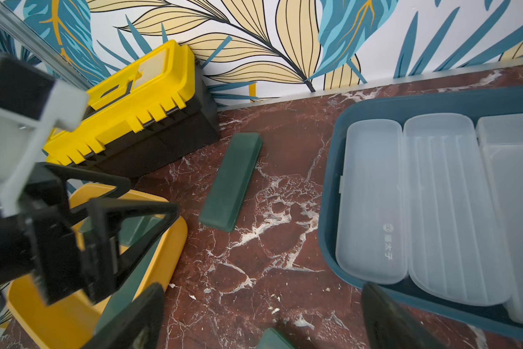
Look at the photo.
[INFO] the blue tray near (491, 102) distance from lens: 261 mm
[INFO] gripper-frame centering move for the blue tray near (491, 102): 285 mm right, 44 mm up
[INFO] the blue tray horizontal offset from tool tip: 285 mm right
